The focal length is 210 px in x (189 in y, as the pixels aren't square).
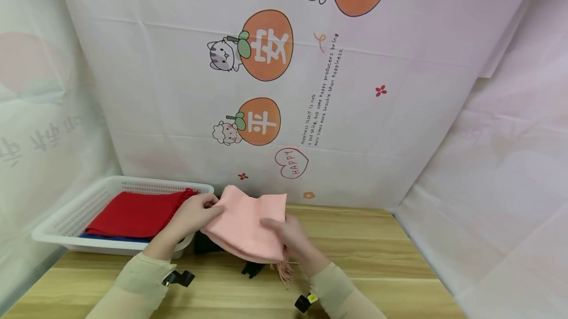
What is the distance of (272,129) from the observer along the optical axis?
624 mm

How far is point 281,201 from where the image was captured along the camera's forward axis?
56.7cm

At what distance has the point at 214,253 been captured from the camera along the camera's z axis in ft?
1.911

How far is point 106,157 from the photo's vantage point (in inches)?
26.15

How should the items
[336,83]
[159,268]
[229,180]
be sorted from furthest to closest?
[229,180] → [336,83] → [159,268]

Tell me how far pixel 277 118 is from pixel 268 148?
0.111 meters

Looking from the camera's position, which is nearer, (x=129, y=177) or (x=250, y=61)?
(x=250, y=61)

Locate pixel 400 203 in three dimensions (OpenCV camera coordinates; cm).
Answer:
(47.9, 19.4, 82.6)

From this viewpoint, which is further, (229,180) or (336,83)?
(229,180)

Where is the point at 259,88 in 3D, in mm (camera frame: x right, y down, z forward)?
(-50, -206, 551)

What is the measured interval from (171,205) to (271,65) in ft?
1.669

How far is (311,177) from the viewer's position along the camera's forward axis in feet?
2.405

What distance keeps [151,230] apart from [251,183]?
32.5 centimetres

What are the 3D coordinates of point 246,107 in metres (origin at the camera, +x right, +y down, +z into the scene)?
(-0.088, -0.159, 0.578)

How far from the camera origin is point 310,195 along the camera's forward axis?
788 mm

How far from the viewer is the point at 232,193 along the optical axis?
0.591 metres

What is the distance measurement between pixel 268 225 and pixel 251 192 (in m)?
0.275

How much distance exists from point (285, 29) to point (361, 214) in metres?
0.721

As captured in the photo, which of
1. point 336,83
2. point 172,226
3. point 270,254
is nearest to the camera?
point 172,226

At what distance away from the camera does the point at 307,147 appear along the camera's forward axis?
663 millimetres

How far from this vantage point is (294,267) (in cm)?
56.1

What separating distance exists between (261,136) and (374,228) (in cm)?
54.0

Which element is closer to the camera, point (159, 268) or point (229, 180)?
point (159, 268)
